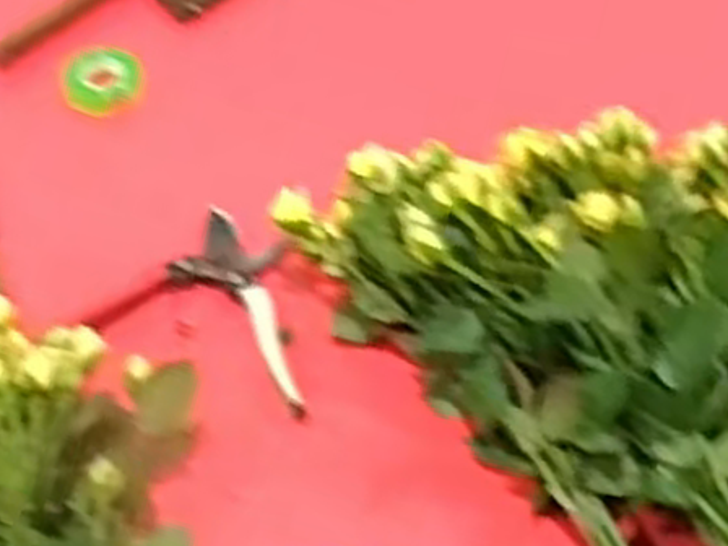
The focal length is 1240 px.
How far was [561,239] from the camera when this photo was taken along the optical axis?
73.9 centimetres

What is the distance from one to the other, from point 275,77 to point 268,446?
0.390 m

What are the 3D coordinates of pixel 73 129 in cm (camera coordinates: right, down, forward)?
(-23.0, -11.5, 97.3)

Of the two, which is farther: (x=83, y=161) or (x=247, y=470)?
(x=83, y=161)

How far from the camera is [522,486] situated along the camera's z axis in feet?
2.467

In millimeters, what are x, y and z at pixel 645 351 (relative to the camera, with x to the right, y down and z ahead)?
(154, 44, 707)

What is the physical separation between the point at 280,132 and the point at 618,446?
0.436 metres

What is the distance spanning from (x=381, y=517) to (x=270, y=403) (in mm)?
105

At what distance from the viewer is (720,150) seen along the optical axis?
0.835m

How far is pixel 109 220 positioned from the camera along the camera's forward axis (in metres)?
0.947

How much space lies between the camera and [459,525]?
73.3 cm

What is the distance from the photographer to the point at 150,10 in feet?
3.395

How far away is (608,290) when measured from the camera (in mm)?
710

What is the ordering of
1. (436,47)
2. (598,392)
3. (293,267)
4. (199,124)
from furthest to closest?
(436,47) → (199,124) → (293,267) → (598,392)

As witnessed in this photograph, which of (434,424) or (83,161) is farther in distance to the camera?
(83,161)

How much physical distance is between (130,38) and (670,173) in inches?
18.12

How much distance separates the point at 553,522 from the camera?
73.8 centimetres

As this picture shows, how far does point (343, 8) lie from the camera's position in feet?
3.624

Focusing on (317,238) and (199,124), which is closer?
(317,238)

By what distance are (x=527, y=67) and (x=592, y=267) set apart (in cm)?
48.0

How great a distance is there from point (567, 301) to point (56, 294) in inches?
15.34

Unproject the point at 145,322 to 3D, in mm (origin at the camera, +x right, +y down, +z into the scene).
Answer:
(-145, 33, 814)

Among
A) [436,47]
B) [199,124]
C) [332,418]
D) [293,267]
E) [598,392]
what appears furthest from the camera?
[436,47]
